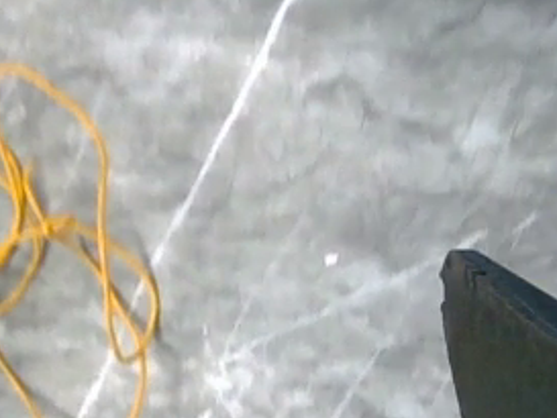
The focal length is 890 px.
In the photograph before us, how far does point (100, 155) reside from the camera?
0.29 meters

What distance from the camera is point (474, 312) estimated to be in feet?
0.44

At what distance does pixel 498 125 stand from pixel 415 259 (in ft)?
0.15

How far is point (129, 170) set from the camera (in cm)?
28.9

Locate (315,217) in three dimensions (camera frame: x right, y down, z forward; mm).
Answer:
(11, 2, 276)

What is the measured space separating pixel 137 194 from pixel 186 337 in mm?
49

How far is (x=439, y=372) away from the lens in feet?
0.90

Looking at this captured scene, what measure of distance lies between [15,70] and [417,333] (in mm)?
157

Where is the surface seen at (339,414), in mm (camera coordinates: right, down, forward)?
(18, 64, 282)

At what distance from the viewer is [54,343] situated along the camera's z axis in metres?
0.30

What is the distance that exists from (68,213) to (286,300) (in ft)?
0.26

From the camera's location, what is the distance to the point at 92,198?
0.29m

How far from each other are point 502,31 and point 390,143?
4.5 cm

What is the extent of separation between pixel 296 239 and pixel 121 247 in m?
0.06

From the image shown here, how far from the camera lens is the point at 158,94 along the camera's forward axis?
11.13 inches

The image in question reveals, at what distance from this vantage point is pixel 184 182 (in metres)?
0.28

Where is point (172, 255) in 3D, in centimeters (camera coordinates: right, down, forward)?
(-3.5, 1.5, 28.9)

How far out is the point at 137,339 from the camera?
29.5cm
